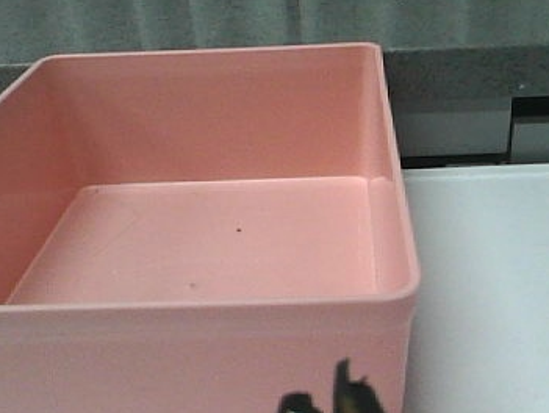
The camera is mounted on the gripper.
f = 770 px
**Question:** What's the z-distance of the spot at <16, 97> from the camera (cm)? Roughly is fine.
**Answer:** 50 centimeters

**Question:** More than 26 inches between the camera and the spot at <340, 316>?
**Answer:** No

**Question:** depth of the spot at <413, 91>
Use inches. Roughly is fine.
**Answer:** 22 inches

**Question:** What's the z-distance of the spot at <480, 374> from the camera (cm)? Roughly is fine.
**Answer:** 38 centimeters

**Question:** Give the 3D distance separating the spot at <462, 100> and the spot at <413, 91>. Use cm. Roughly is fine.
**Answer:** 4 centimeters

